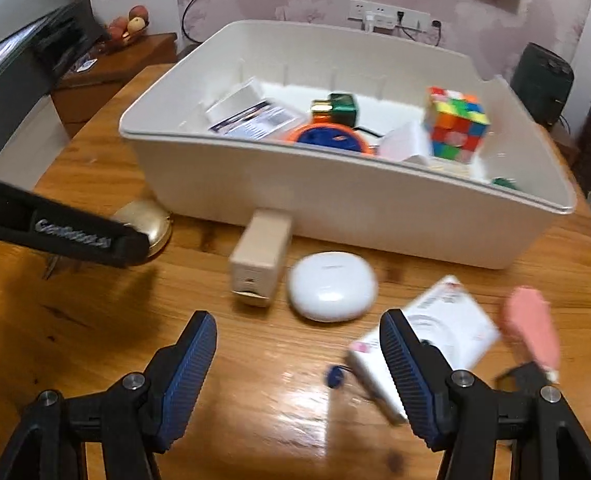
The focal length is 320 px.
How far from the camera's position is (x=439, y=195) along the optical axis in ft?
0.535

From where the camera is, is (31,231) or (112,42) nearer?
(31,231)

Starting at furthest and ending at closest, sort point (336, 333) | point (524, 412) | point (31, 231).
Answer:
1. point (336, 333)
2. point (31, 231)
3. point (524, 412)

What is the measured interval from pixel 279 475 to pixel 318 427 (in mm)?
35

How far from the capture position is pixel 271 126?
254mm

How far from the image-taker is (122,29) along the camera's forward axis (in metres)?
0.902

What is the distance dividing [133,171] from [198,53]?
127 mm

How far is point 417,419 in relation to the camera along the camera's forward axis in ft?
0.238

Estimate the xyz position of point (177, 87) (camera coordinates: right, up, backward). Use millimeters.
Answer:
(-100, 127, -233)

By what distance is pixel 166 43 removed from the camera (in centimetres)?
100.5

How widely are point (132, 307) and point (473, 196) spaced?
0.726ft

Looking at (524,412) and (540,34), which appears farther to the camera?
(540,34)

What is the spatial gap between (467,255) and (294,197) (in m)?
0.128

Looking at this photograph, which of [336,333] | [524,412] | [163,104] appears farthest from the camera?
[163,104]

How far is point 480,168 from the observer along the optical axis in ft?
0.940

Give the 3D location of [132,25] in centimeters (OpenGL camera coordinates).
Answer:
(-63.4, 82.4, -91.0)

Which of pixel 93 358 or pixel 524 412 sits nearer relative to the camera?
pixel 524 412

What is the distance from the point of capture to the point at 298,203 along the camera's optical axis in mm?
195

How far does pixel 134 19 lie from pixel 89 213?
128.3 centimetres

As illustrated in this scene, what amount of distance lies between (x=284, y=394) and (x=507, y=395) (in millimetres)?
127

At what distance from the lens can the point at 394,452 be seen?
5.71 inches

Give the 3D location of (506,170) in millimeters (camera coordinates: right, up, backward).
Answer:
(192, 63, -242)

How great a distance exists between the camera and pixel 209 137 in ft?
0.537
